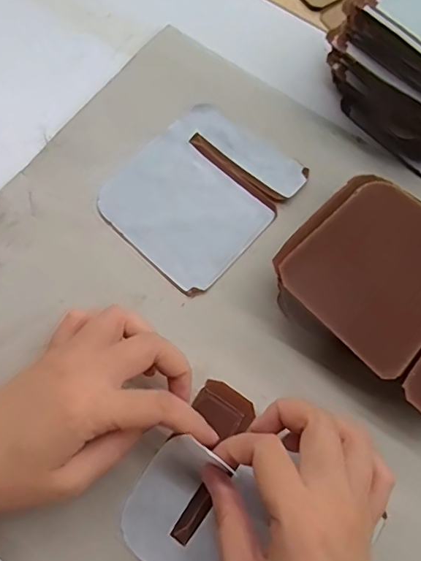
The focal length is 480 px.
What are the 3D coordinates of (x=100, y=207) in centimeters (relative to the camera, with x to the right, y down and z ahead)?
(-7.9, -5.2, 34.2)

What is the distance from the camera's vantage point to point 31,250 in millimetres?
334

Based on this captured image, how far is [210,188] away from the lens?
353 mm

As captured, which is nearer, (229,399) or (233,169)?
(229,399)

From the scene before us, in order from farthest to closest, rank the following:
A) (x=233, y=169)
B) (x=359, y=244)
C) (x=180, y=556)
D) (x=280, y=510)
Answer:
1. (x=233, y=169)
2. (x=359, y=244)
3. (x=180, y=556)
4. (x=280, y=510)

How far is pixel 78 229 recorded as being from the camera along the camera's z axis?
0.340 m

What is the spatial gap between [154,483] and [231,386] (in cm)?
7.4

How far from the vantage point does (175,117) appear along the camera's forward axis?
0.362 meters

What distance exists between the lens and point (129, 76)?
377mm

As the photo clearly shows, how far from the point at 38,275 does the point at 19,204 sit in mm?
55

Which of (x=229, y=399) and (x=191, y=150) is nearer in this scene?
(x=229, y=399)

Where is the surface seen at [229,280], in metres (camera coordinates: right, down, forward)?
(0.014, -0.001, 0.333)

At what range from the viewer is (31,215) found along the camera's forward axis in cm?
34.0

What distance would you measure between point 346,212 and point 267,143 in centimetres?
9.4

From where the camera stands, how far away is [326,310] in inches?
11.70

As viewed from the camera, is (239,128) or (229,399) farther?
(239,128)

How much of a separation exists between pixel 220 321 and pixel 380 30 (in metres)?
0.222

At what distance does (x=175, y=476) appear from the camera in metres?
0.289

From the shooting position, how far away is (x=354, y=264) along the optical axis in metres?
0.306

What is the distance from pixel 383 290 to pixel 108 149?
22.0 cm

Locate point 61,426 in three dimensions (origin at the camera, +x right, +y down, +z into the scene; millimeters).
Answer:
(-72, 70, 237)

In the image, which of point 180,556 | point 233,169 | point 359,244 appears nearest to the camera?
point 180,556

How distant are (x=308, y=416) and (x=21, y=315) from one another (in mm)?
193
